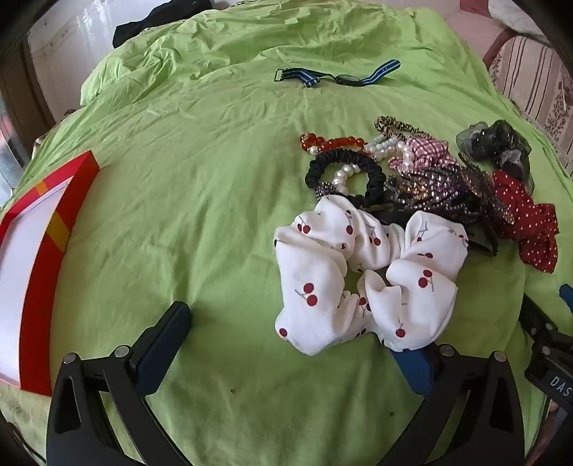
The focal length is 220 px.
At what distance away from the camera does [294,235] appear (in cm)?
8.7

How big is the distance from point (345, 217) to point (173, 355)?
96mm

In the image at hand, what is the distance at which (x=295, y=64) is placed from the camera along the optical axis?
0.307 meters

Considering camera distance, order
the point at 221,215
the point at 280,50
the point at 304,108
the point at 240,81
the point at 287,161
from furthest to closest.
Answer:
1. the point at 280,50
2. the point at 240,81
3. the point at 304,108
4. the point at 287,161
5. the point at 221,215

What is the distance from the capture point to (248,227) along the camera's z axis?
0.410ft

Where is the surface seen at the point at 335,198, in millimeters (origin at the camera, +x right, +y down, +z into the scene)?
(25, -21, 106)

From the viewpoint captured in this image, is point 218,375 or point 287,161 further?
point 287,161

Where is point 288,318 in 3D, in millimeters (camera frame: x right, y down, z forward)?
(1, 27, 72)

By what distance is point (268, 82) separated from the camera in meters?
0.269

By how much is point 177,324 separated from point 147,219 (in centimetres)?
8.6

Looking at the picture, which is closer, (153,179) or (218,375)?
(218,375)

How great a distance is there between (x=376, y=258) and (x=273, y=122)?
0.546 ft

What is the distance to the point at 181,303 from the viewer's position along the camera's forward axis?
9.3 centimetres

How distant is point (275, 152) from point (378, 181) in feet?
0.262

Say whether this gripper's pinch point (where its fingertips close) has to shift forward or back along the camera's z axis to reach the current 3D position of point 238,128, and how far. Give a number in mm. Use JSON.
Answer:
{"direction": "forward", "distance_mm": 58}

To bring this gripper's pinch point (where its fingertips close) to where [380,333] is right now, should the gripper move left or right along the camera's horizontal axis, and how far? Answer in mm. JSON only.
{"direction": "right", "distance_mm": 38}

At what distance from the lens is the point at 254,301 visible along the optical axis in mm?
101

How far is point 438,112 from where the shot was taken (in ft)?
0.711

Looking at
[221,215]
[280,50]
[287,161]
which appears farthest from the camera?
[280,50]

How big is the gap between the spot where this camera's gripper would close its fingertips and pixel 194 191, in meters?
0.094

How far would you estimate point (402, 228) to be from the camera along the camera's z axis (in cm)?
9.4

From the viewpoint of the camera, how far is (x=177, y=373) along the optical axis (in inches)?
3.09

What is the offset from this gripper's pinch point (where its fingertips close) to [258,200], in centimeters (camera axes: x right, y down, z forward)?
(-1.6, -5.9, 0.4)

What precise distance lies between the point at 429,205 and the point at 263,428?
124 mm

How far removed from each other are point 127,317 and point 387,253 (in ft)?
0.443

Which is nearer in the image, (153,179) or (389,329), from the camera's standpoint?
(389,329)

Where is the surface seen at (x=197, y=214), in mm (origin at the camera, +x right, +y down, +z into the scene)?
(-55, -16, 131)
